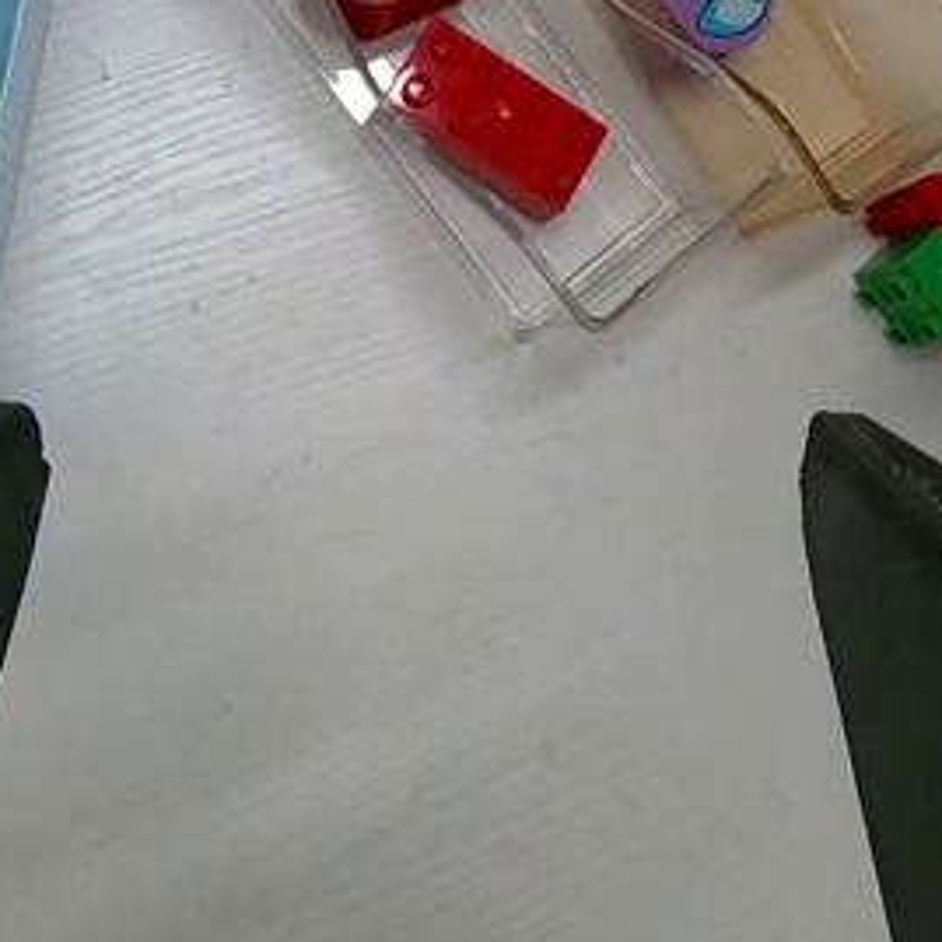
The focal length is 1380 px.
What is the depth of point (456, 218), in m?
0.428
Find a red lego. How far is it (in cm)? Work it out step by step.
Pixel: (495, 117)
Endpoints: (406, 65), (579, 178)
Span in pixels = √((579 - 406)² + (178 - 65)²) = 207 px
Real span ≈ 6.1 cm
Depth = focal length · real span / span in pixels = 1380 · 6.1 / 207 = 40.7 cm
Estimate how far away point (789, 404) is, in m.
0.447
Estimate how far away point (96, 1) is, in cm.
41.0
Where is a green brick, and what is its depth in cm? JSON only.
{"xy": [922, 281], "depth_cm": 43.1}
